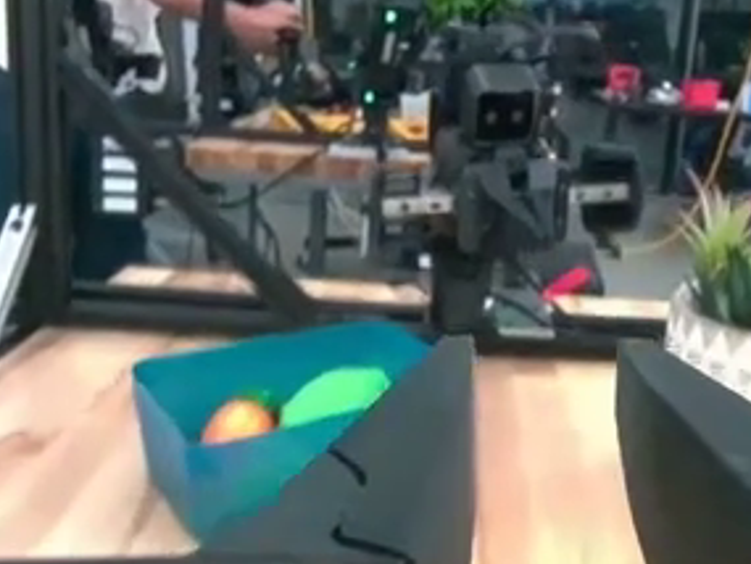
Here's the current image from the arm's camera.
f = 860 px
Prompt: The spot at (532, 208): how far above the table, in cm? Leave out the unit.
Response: 16.4

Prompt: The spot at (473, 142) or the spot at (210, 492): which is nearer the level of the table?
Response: spot at (210, 492)

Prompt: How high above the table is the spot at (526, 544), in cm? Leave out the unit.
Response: 0.0

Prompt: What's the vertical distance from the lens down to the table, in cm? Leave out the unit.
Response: 29.1

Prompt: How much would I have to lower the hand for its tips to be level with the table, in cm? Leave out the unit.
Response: 24.7

